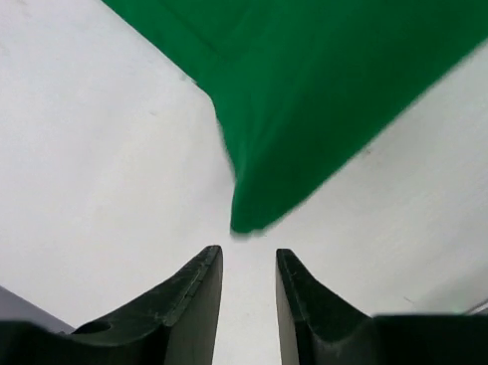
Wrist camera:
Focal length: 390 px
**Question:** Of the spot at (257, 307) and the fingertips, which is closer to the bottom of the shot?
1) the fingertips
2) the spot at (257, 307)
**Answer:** 2

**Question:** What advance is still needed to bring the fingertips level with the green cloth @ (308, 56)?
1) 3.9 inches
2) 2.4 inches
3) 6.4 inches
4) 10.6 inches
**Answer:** 1

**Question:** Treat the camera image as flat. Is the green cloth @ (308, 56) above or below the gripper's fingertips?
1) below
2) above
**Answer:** 2

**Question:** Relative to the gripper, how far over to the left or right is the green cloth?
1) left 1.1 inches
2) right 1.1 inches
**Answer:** 2

